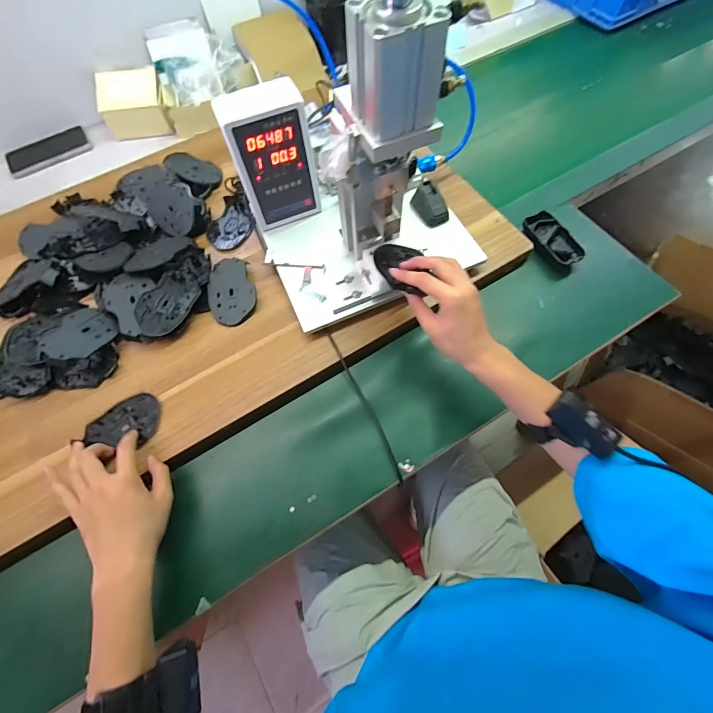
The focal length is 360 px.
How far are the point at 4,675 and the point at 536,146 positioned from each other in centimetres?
116.0

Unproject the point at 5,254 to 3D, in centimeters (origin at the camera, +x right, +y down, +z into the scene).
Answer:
(-64.5, -18.8, 66.2)

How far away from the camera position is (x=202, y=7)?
749mm

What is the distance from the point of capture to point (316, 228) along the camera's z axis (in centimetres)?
59.4

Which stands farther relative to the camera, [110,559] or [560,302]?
[560,302]

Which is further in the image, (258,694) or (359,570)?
(258,694)

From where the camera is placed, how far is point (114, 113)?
729mm

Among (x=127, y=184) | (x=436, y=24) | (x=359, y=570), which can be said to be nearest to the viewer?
(x=436, y=24)

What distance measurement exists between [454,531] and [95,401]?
1.931ft

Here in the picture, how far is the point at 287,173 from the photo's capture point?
0.524 meters

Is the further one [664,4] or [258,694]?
[258,694]

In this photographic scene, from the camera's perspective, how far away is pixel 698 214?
97.5 centimetres

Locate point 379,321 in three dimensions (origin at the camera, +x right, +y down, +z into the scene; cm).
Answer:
(3.4, -5.2, 53.2)

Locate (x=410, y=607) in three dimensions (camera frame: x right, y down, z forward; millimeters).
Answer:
(80, 371, 532)

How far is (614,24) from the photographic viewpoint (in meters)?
0.864

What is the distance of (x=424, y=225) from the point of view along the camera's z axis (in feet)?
1.914

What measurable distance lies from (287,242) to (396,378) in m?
0.282

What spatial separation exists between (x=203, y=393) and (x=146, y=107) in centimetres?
63.8

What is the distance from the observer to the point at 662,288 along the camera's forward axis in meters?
0.572

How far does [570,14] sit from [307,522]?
1324mm

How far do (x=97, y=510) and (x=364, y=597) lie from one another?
15.22 inches

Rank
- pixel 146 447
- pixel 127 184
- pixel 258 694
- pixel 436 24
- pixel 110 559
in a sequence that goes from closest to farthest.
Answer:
pixel 436 24 → pixel 110 559 → pixel 146 447 → pixel 127 184 → pixel 258 694

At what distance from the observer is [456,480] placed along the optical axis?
0.624 meters
